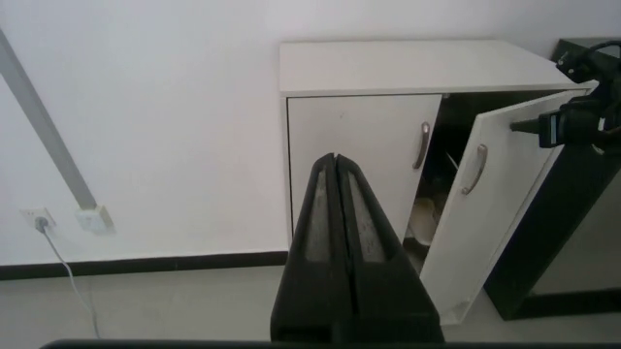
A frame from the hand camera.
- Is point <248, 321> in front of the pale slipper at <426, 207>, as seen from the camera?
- No.
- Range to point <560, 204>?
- 73.5 cm.
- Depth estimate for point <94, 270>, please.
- 105.6 cm.
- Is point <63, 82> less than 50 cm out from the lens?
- No.
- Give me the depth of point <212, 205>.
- 93.3 cm.
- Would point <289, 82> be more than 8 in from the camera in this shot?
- Yes.
